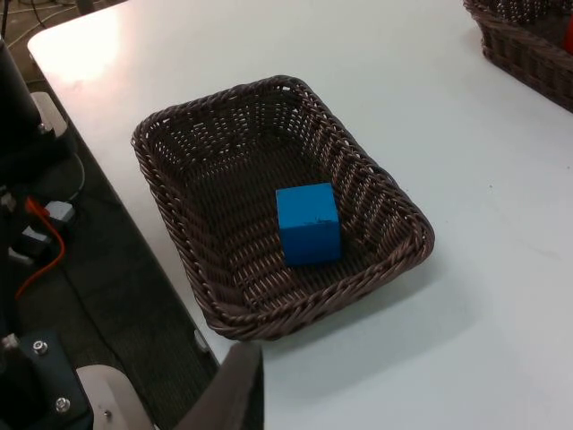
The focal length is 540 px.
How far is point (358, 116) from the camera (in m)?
0.64
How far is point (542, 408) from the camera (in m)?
0.39
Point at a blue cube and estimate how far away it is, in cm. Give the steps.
Location: (308, 223)
Opposite edges: (304, 185), (314, 263)
Size in pixels = √((314 − 304)² + (263 − 185)²) = 79 px
Physical size ≈ 6.9 cm
Depth = focal length × physical size ÷ size in pixels = 540 × 6.9 ÷ 79 = 47.2 cm
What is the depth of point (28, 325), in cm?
144.4
